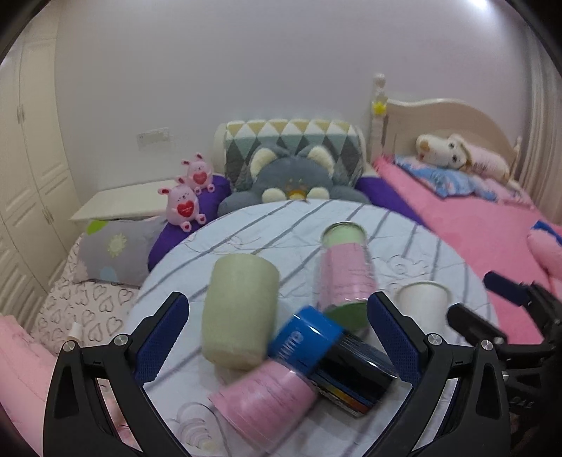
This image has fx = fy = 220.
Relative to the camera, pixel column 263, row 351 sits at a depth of 6.6 inches.
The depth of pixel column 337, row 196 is 33.6 inches.
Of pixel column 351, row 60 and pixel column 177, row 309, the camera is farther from pixel column 351, row 60.
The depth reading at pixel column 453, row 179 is 32.1 inches.
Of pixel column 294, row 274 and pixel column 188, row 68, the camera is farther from pixel column 188, row 68.
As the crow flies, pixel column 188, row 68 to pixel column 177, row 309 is 49.1 inches.
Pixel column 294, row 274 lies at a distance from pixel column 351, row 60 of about 45.0 inches.
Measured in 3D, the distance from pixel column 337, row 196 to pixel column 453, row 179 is 26.9 inches.
